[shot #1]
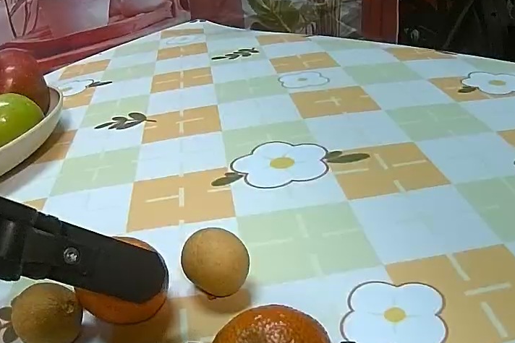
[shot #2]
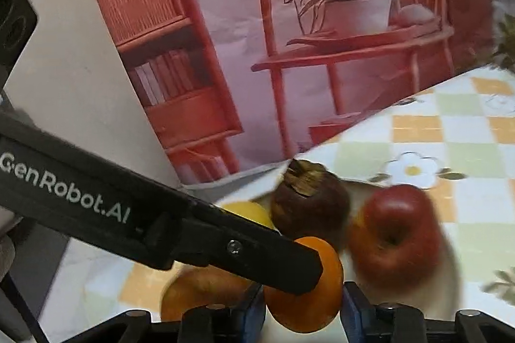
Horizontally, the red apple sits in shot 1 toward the left.
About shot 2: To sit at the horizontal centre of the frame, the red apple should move left.
